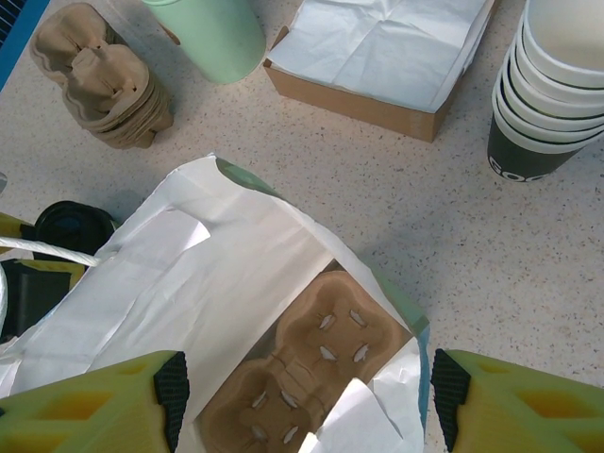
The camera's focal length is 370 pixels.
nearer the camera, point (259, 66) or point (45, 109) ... point (259, 66)
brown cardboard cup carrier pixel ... (312, 368)
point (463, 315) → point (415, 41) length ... 29.0 cm
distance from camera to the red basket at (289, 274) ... not found
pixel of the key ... key not found
